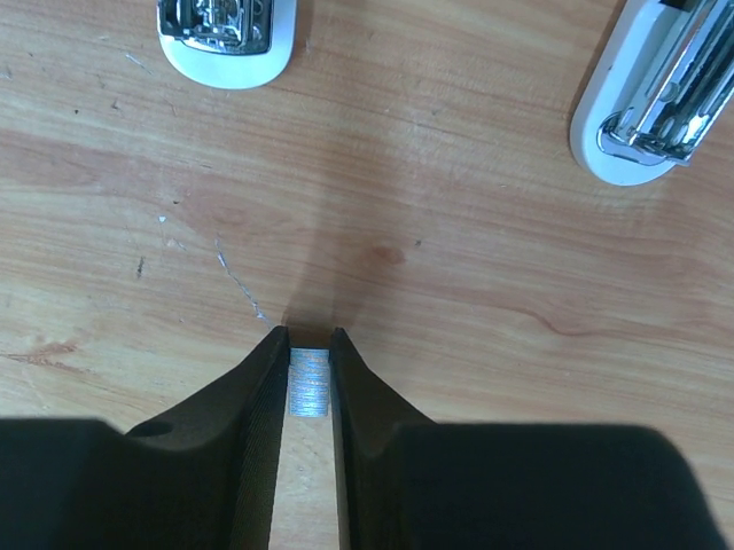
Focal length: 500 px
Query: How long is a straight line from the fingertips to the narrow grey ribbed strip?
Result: 0.8 cm
